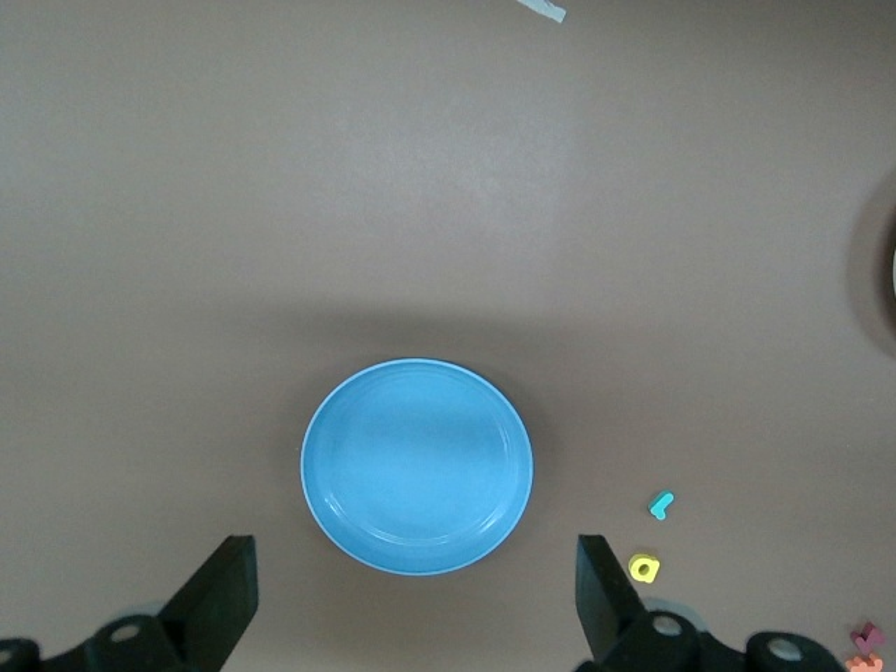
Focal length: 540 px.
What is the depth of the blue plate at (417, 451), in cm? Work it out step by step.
True size ≈ 19.7 cm
Opposite edges: (301, 466), (532, 466)
Apparent size = 532 - 301 = 231 px
Depth = focal length · true size / apparent size = 540 · 19.7 / 231 = 46.1 cm
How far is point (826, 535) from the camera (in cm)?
50.7
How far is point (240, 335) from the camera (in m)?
0.462
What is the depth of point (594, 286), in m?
0.458
